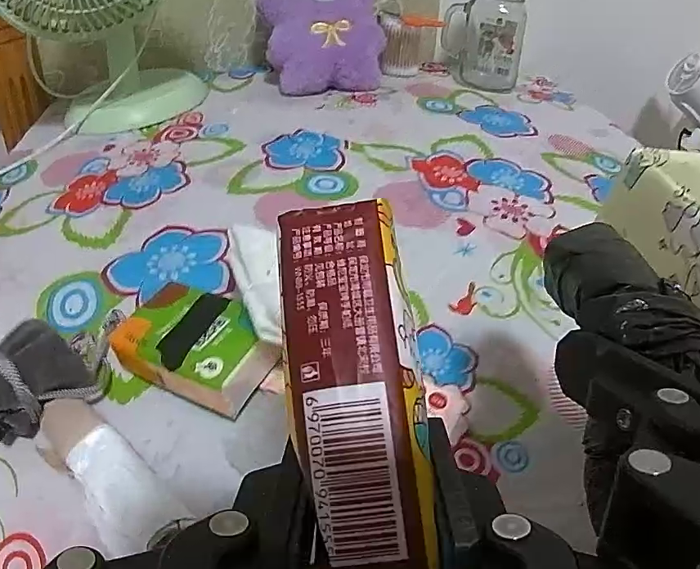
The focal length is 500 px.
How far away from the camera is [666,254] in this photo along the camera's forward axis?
204 millimetres

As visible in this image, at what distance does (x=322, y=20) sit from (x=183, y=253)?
0.346 meters

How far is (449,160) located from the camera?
0.422 m

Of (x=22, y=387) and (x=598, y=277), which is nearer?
(x=598, y=277)

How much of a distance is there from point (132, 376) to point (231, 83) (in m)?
0.460

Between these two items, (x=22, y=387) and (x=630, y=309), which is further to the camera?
(x=22, y=387)

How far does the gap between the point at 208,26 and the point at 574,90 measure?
1.956 ft

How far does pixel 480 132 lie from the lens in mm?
476

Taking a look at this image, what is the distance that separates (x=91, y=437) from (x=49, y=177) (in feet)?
1.020

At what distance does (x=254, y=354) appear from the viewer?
21.4 centimetres

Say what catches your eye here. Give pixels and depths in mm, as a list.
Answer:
- flowered counter (358,137): 452 mm
- white wrapped roll (113,480): 181 mm
- narrow cartoon-printed box (354,407): 83 mm

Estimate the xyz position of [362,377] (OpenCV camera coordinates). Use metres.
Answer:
(0.002, 0.016, 0.085)

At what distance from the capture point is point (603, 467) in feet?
0.343

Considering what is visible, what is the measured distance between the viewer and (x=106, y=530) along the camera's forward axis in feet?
0.550

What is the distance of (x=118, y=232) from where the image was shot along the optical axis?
1.073ft

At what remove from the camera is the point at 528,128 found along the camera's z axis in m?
0.492

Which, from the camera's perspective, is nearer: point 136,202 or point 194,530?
point 194,530

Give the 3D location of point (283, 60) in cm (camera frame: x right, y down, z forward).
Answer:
(-7.6, -25.2, 52.5)
